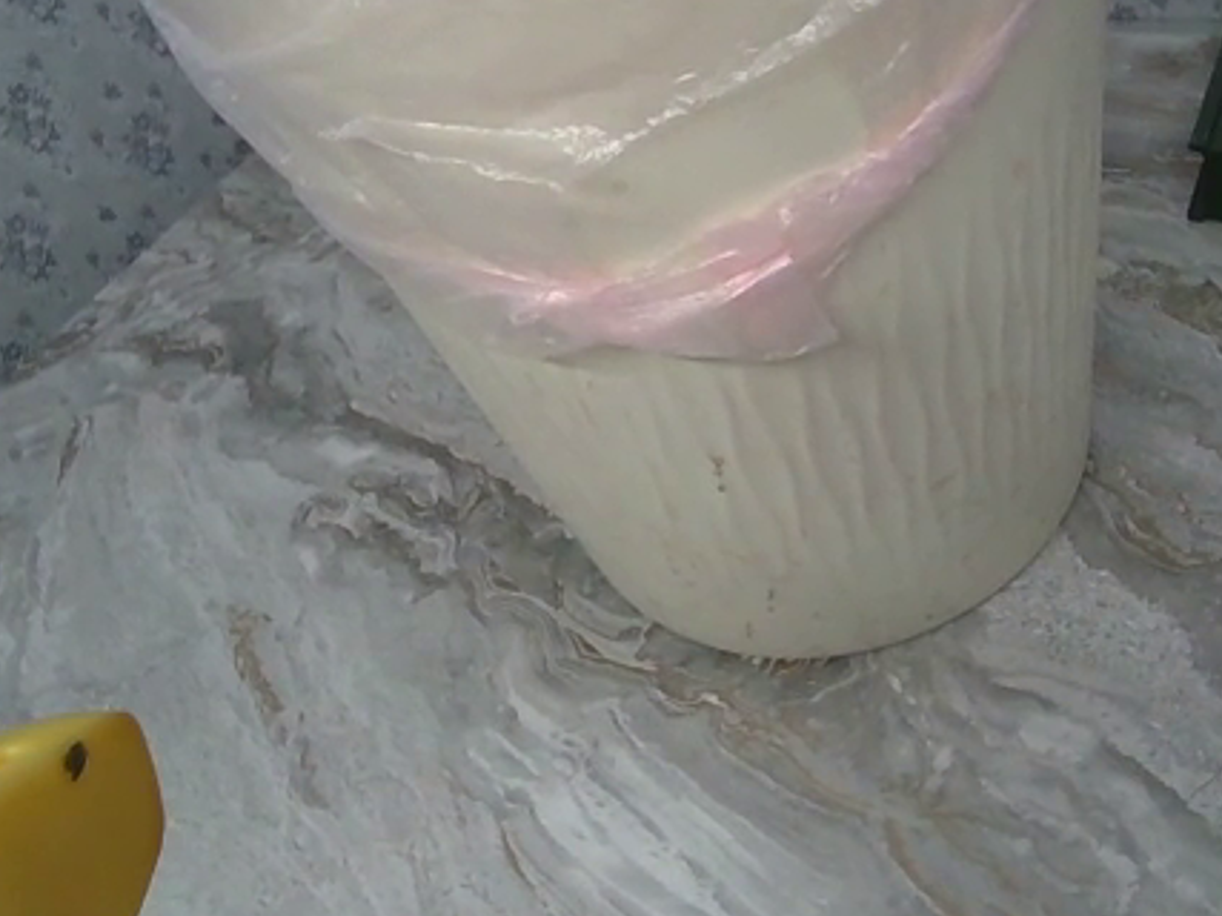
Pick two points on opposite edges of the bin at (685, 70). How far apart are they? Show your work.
Physical size ≈ 21.9 cm
Edges: (261, 153), (1097, 153)
Apparent size = 1097 − 261 = 836 px
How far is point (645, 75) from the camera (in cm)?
20.7
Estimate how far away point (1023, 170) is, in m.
0.28
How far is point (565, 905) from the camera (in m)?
0.37
